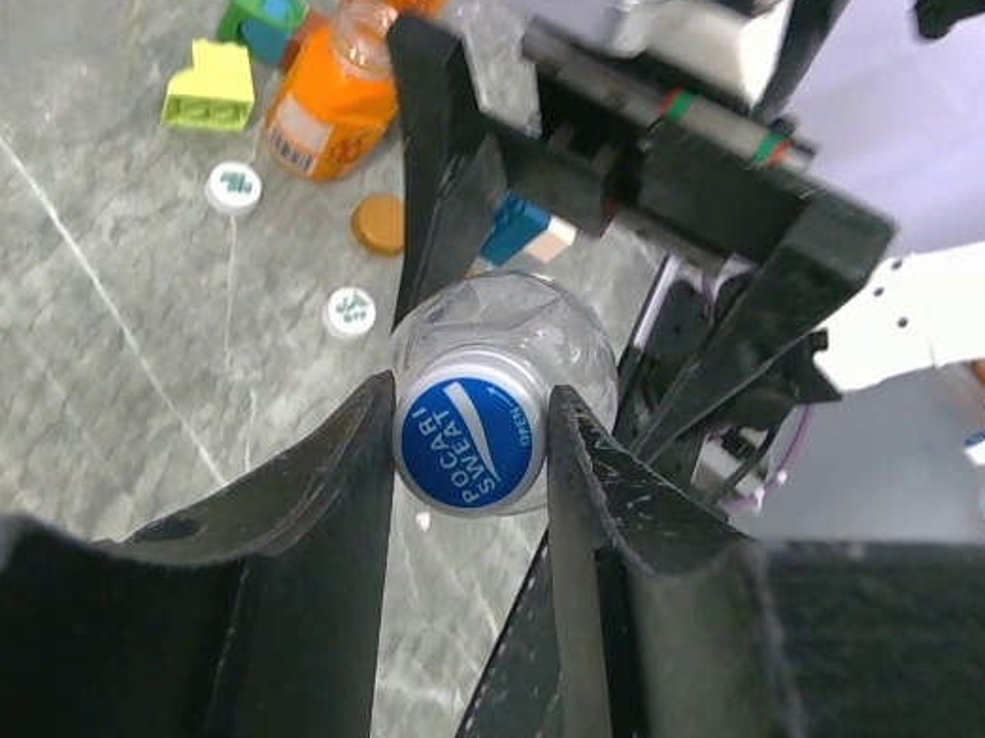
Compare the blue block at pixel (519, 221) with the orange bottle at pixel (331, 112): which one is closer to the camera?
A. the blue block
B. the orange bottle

B

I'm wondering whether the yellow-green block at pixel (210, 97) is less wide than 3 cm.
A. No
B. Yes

A

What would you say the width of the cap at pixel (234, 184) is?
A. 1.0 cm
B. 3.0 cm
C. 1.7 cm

B

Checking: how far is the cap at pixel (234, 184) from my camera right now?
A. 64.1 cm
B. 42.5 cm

B

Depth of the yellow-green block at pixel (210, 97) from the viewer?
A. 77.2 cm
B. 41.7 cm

B

